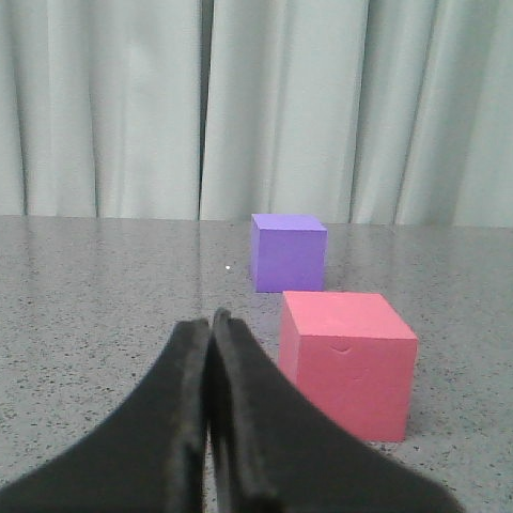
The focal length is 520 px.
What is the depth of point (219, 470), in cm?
9.7
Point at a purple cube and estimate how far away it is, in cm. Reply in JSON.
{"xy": [288, 243], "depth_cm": 46.9}
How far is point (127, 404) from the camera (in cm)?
8.1
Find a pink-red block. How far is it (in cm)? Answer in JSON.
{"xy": [347, 346], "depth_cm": 26.9}
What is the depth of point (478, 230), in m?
0.74
